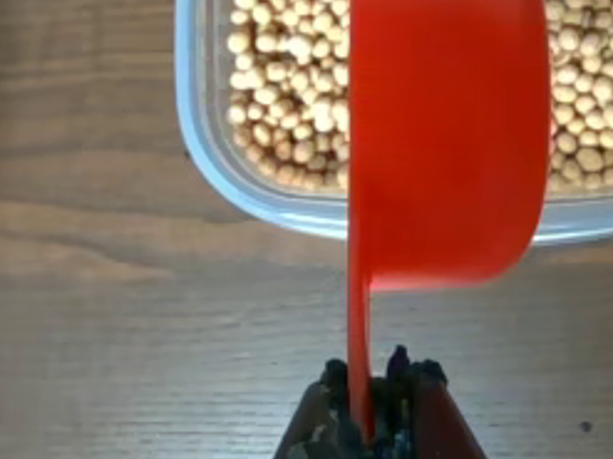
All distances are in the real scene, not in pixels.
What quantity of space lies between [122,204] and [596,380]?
192 millimetres

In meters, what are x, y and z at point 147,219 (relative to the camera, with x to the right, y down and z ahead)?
(-0.062, -0.005, 0.324)

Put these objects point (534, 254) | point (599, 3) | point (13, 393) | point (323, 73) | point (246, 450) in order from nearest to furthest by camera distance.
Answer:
1. point (599, 3)
2. point (323, 73)
3. point (534, 254)
4. point (246, 450)
5. point (13, 393)

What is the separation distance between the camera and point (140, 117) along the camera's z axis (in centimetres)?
32.2

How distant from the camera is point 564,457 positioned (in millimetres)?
292

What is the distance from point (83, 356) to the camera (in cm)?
33.6

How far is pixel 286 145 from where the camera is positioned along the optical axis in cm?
24.8

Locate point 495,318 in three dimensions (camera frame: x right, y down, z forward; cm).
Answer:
(6.9, 3.2, 29.4)

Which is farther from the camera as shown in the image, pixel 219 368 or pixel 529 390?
pixel 219 368

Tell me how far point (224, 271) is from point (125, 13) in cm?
11.0

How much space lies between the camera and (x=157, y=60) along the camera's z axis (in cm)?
31.8

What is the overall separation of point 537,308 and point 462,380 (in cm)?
3.8

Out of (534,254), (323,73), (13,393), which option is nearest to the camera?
(323,73)

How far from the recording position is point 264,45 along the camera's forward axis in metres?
0.25

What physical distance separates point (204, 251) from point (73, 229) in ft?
0.19

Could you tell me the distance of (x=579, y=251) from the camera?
0.28 metres

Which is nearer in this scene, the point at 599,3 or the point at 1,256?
the point at 599,3

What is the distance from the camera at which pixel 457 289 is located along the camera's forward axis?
0.974 feet

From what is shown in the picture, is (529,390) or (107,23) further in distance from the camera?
(107,23)

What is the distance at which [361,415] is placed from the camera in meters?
0.08

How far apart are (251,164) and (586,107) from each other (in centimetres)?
10.1

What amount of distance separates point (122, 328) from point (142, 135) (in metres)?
0.08

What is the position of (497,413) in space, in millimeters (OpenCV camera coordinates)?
(70, 66, 297)
